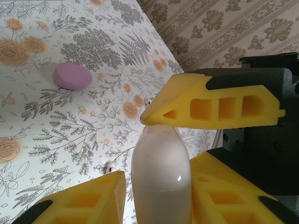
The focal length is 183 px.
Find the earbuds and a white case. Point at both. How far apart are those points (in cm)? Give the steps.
Earbuds: pixel (109, 165), depth ≈ 30.2 cm
White case: pixel (161, 172), depth ≈ 6.3 cm
Offset in the image plane ≈ 9.9 cm
Depth offset = 30.2 - 6.3 = 23.9 cm
Total distance = sqrt(offset in the image plane^2 + depth offset^2) = sqrt(9.9^2 + 23.9^2) = 25.9 cm
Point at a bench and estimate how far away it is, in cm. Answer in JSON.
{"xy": [61, 135], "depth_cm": 26.6}
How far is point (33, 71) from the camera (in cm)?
27.5
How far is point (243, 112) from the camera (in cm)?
8.7
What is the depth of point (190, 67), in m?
0.704
